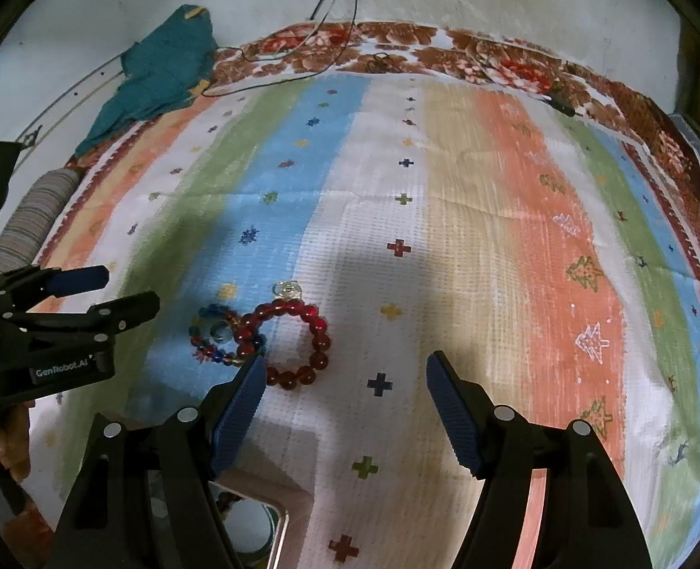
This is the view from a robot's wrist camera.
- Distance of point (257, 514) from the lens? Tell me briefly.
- Around 134 millimetres.
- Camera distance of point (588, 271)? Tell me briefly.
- I'd say 210 millimetres.
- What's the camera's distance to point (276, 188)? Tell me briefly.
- That's 297 millimetres.
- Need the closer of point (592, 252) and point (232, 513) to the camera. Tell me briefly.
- Point (232, 513) is closer to the camera.
